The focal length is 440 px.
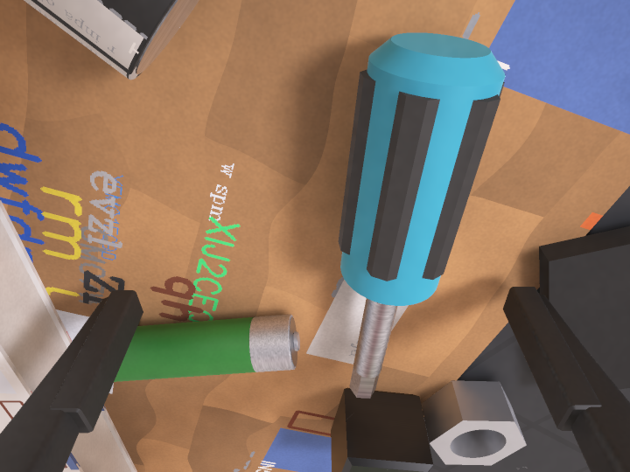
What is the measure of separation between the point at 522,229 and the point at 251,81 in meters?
0.069

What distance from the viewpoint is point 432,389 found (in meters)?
0.140

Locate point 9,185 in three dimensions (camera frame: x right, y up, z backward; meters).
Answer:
(-0.067, 0.011, -0.097)

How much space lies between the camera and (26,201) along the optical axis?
0.325 ft

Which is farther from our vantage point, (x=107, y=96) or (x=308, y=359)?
(x=308, y=359)

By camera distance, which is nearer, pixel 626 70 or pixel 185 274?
pixel 626 70

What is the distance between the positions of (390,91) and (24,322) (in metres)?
0.104

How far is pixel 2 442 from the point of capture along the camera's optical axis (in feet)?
0.247

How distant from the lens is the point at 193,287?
0.114 metres

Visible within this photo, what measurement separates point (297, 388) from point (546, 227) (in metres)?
0.087

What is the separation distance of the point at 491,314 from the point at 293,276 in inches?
2.16

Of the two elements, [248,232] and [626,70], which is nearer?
[626,70]

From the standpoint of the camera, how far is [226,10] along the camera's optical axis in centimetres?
7.5

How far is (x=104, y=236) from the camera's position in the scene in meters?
0.105

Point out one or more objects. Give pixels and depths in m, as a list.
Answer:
- block (380, 434): 0.127 m
- battery (212, 348): 0.110 m
- screwdriver (410, 176): 0.068 m
- nut (468, 414): 0.127 m

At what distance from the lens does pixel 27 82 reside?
0.083 m

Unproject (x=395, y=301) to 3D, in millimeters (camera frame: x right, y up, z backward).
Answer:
(16, -13, -86)

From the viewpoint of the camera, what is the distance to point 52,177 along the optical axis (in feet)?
0.312
